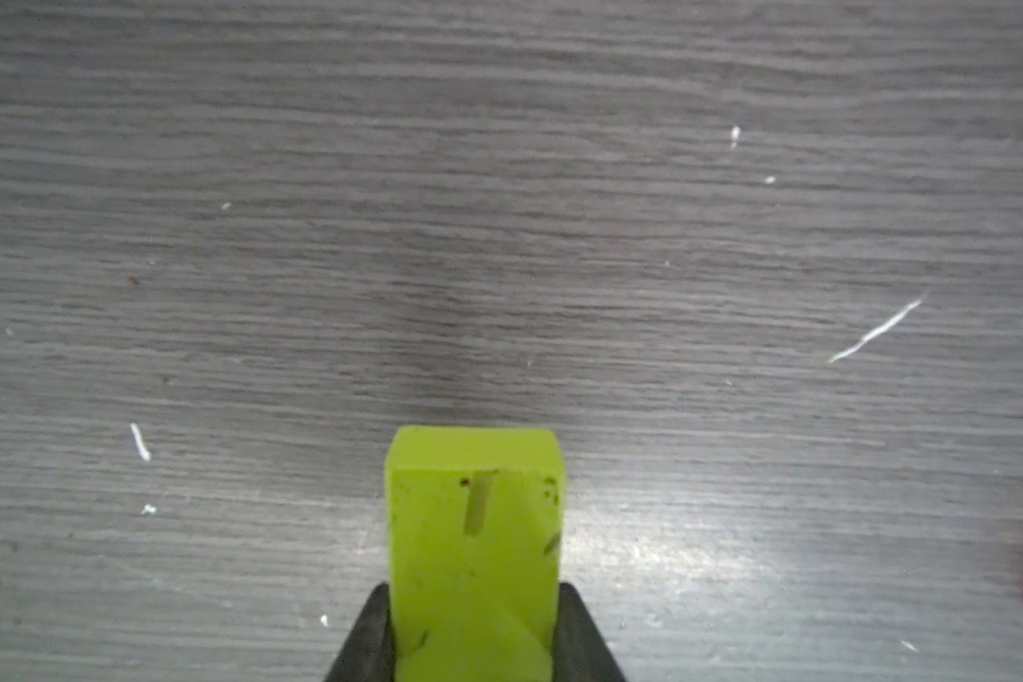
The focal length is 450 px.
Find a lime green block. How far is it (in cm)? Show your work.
Location: (477, 485)
Opposite edges: (390, 592), (557, 593)
Span in pixels = √((557 - 390)² + (593 - 592)²) = 167 px
Physical span ≈ 2.8 cm
Distance from the camera = focal length × physical span / span in pixels = 450 × 2.8 / 167 = 7.5 cm
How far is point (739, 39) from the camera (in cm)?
9.3
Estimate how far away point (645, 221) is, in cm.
10.1
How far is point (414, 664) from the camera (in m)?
0.078
